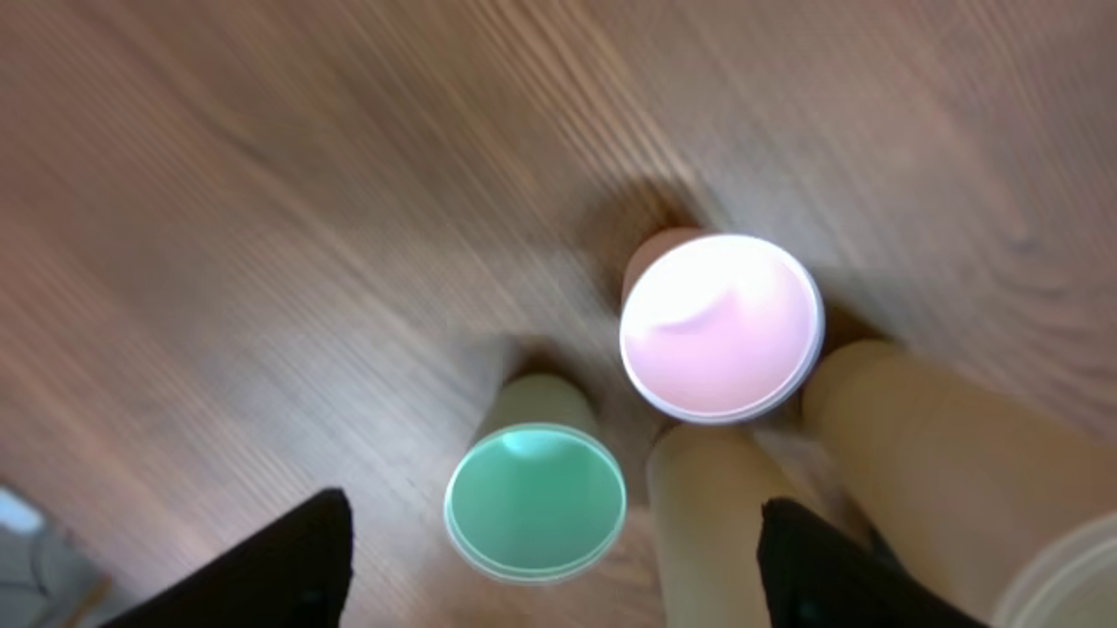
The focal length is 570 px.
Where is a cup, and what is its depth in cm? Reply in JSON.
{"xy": [723, 302], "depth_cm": 24.0}
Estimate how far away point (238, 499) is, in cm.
33.9
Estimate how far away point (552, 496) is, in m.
0.29
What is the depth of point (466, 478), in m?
0.25
